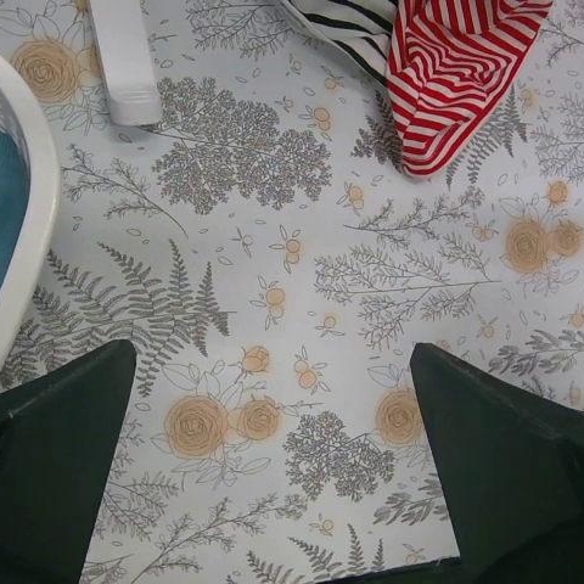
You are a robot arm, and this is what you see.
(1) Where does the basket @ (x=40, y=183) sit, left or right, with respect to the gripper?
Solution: left
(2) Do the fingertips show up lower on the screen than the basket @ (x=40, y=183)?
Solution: yes
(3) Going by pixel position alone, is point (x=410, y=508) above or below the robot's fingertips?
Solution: below
